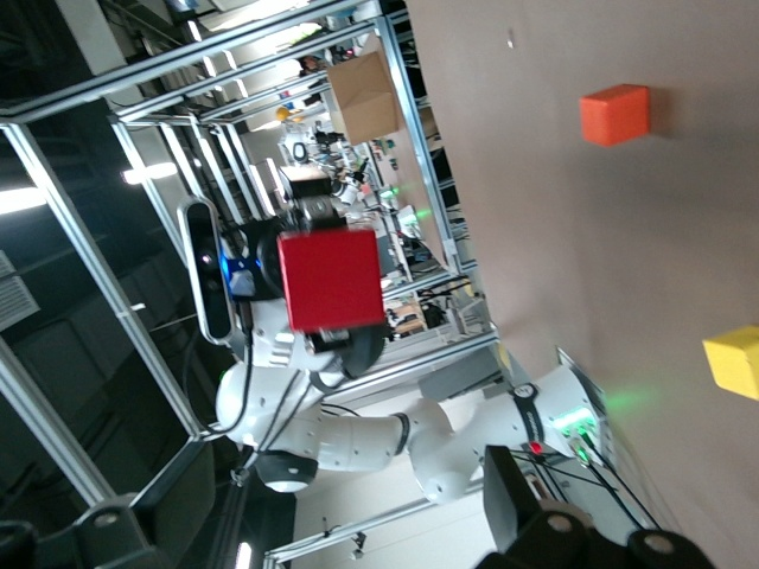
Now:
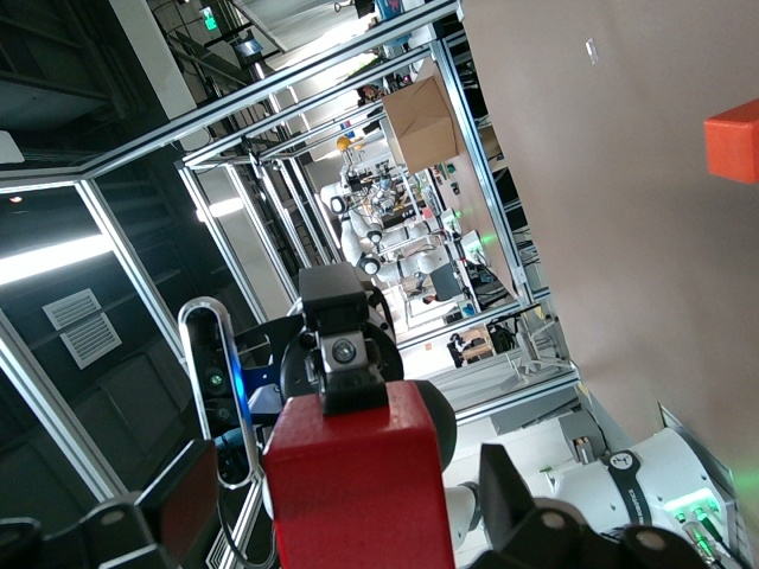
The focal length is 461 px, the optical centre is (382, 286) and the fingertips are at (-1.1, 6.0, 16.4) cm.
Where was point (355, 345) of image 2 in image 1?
[325, 203]
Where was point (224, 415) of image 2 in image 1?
[214, 287]
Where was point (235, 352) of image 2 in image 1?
[221, 241]
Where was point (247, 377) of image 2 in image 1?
[229, 263]
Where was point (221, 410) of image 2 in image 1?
[211, 283]
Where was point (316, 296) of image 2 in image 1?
[296, 178]
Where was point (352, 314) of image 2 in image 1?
[322, 189]
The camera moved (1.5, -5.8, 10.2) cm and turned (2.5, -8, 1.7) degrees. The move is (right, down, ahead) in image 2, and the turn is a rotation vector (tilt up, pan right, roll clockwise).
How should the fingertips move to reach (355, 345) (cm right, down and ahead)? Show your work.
In image 1: (325, 203)
Lens distortion: small
Corrected for the turn = (325, 203) rotated by (-2.5, 8, -1.7) degrees = (388, 225)
Shift in y = 225 - 345 = -120 px
Pixels from centre = 225 - 286 = -61 px
Depth = (focal length * move down - pixels from centre * move ahead) / shift = (461 * (-5.8) - (-61) * 10.2) / (-120) = (-2673.8 - (-622.2)) / (-120) = -2051.6 / (-120) = 17.1 cm
Right of the camera = (x - centre x) * depth / focal length = (355 - 382) * 17.1 / 461 = -1.0 cm
Down from the camera = (y - centre y) * depth / focal length = (345 - 286) * 17.1 / 461 = 2.2 cm
Offset = (right, down, depth) - fingertips = (-1.0, 2.2, 17.1) - (-1.1, 6.0, 16.4) = (0.1, -3.8, 0.7) cm
Is that point where the fingertips would close? no
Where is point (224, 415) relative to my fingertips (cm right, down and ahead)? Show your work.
In image 1: (214, 287)
Lens distortion: small
Corrected for the turn = (214, 287) rotated by (-2.5, 8, -1.7) degrees = (284, 311)
Shift in y = 311 - 415 = -104 px
Pixels from centre = 311 - 286 = 25 px
Depth = (focal length * move down - pixels from centre * move ahead) / shift = (461 * (-5.8) - 25 * 10.2) / (-104) = (-2673.8 - 255) / (-104) = -2928.8 / (-104) = 28.2 cm
Right of the camera = (x - centre x) * depth / focal length = (224 - 382) * 28.2 / 461 = -9.7 cm
Down from the camera = (y - centre y) * depth / focal length = (415 - 286) * 28.2 / 461 = 7.9 cm
Offset = (right, down, depth) - fingertips = (-9.7, 7.9, 28.2) - (-1.1, 6.0, 16.4) = (-8.6, 1.9, 11.8) cm
Is that point where the fingertips would close? no
